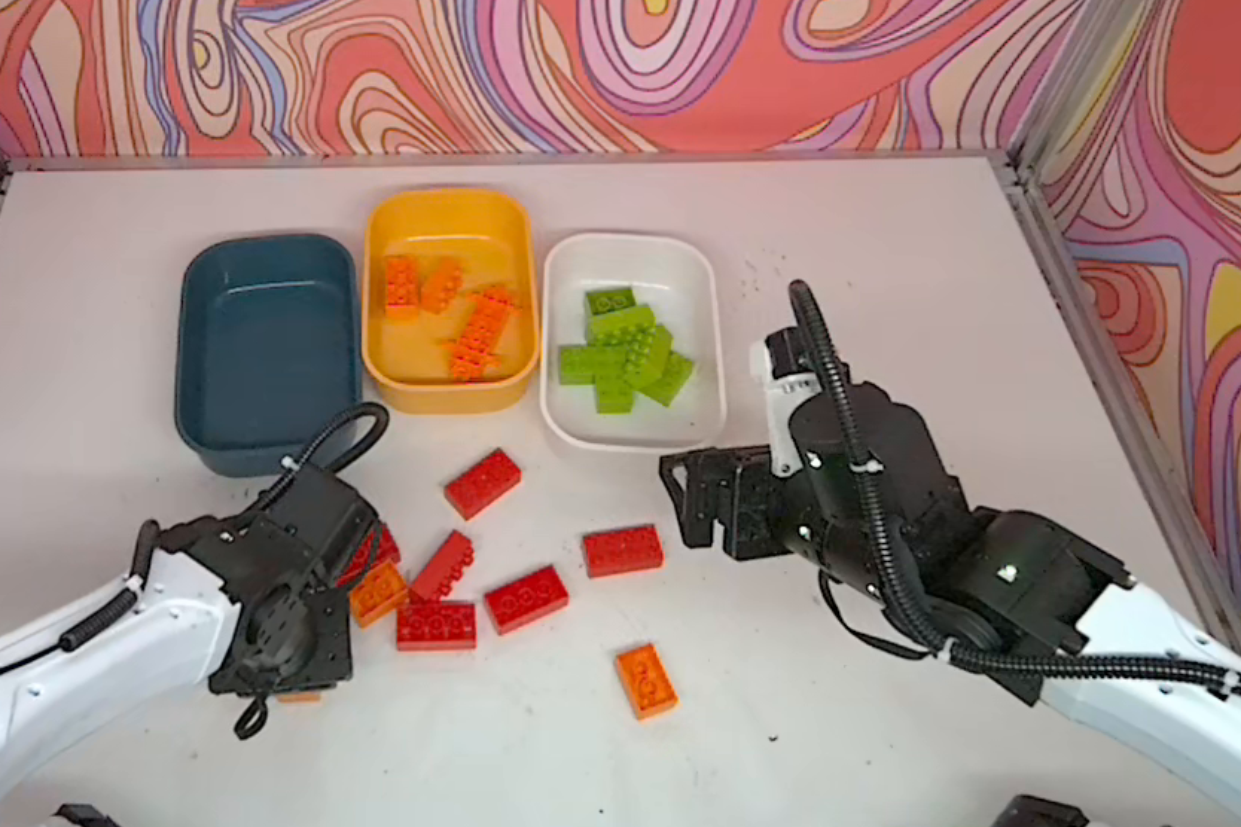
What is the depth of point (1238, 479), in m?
0.954
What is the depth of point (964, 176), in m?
1.263
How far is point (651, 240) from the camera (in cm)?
109.4
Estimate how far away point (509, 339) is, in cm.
108.3
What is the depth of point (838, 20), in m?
1.157
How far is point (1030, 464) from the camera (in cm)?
99.3
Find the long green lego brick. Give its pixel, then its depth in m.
(579, 366), 1.043 m
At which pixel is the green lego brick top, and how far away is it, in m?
(624, 333), 1.058 m
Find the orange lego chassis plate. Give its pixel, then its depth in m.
(479, 335), 1.061 m
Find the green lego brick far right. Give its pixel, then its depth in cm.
(665, 385), 102.4 cm
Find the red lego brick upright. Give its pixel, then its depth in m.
(454, 552), 0.914 m
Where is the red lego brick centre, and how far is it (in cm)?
(528, 597), 89.3 cm
